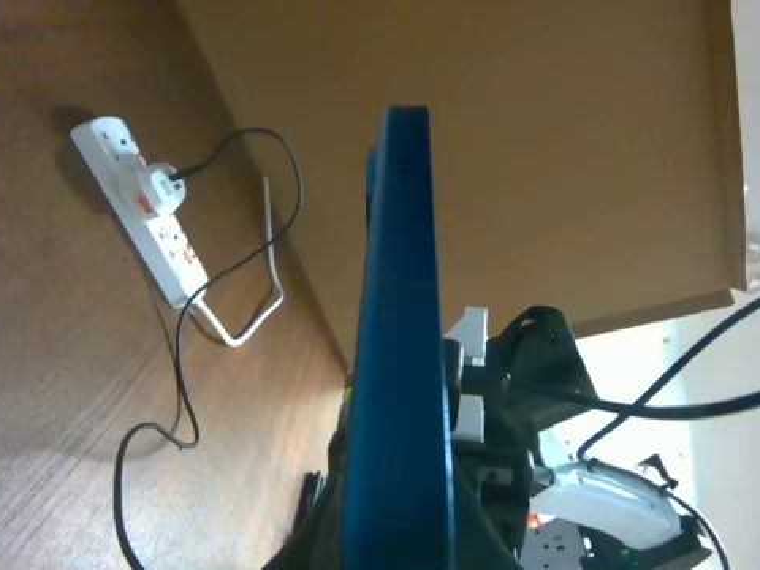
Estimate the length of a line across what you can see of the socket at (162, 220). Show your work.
Physical span: about 19.4 cm
Edge pixels: (103, 118), (200, 285)
Apparent span = sqrt((200 - 103)^2 + (285 - 118)^2) = 193 px
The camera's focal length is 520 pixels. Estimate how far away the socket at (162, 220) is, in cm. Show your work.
Depth = focal length * physical span / apparent span = 520 * 19.4 / 193 = 52.3 cm
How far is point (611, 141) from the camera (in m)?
0.838
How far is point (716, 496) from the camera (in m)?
3.298
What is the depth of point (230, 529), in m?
0.548
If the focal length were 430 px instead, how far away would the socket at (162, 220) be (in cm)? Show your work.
Depth = focal length * physical span / apparent span = 430 * 19.4 / 193 = 43.2 cm
